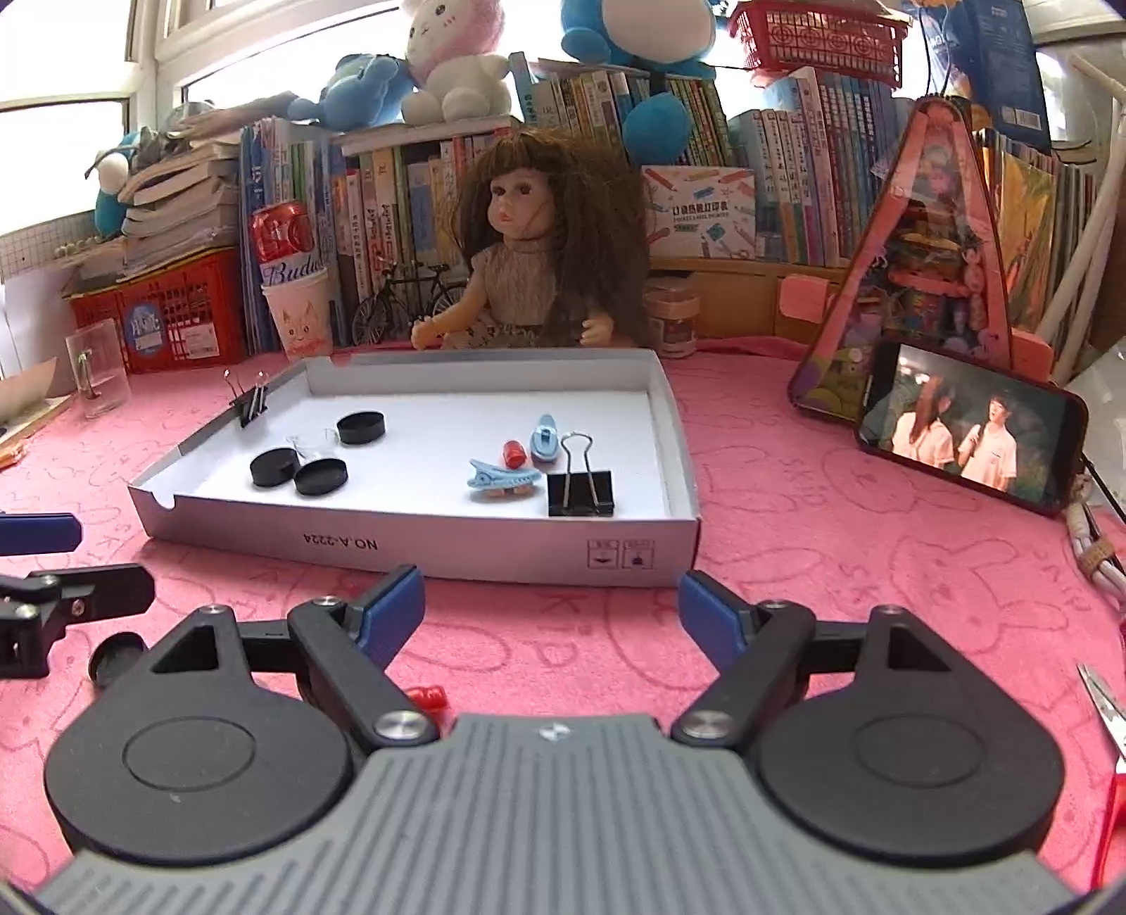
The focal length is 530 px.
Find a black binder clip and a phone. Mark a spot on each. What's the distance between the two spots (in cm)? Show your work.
Black binder clip: at (581, 490), depth ≈ 26.2 cm
Phone: at (975, 430), depth ≈ 25.6 cm
Difference in the image plane ≈ 25.7 cm
Depth difference = 26.2 - 25.6 = 0.6 cm
Distance = √(difference in the image plane² + depth difference²) = √(25.7² + 0.6²) = 25.7 cm
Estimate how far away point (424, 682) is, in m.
0.170
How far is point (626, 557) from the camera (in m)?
0.203
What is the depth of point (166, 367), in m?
0.585
